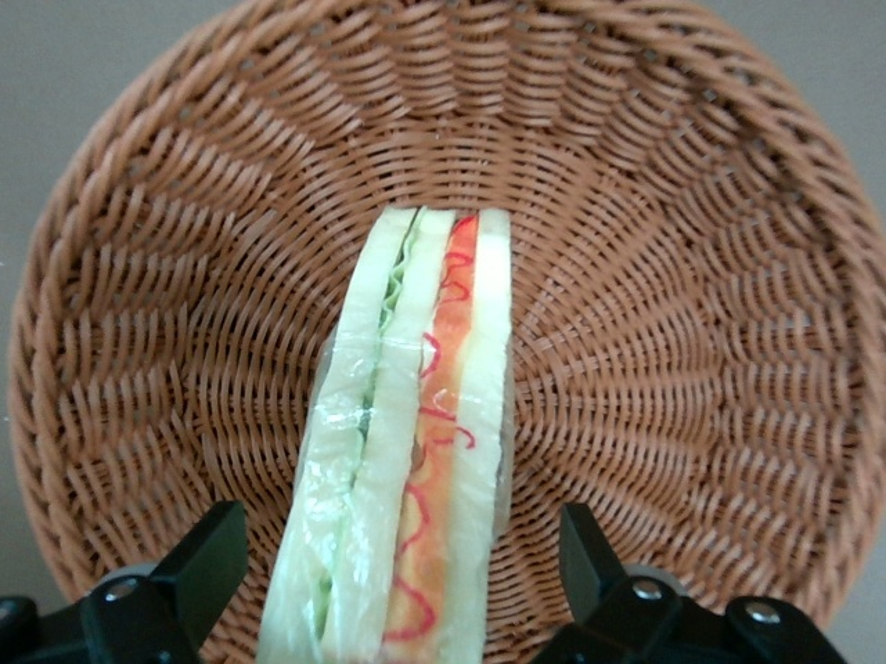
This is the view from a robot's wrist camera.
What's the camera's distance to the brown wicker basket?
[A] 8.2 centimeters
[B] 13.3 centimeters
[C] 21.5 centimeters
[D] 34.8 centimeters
C
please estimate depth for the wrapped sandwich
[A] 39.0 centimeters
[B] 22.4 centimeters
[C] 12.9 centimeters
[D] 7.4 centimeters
C
